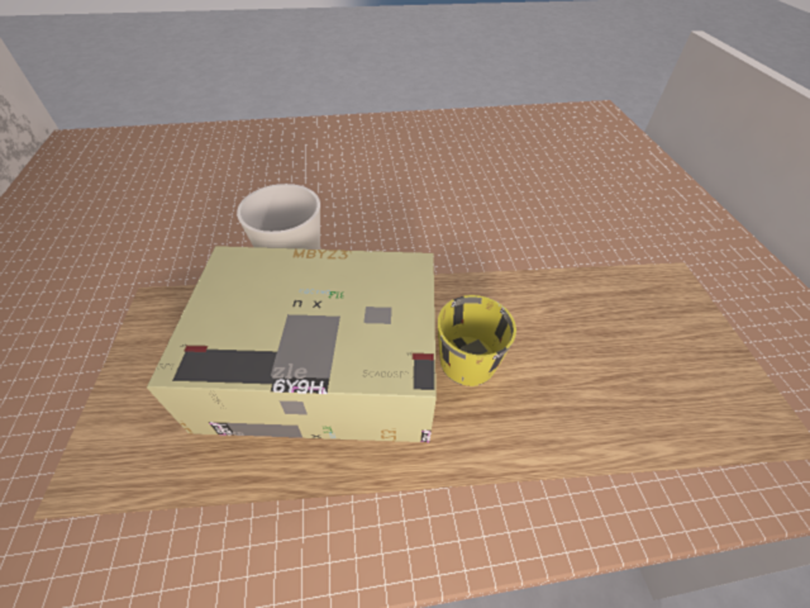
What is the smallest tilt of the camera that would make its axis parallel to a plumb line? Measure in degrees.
41 degrees
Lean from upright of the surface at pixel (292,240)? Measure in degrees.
8 degrees
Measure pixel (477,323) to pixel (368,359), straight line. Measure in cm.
13 centimeters
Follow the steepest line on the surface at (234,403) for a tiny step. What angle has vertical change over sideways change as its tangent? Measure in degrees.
90 degrees
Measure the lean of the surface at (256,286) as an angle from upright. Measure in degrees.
90 degrees
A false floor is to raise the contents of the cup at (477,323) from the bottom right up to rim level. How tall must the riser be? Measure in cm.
5 centimeters
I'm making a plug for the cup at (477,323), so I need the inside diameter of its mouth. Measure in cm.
6 centimeters
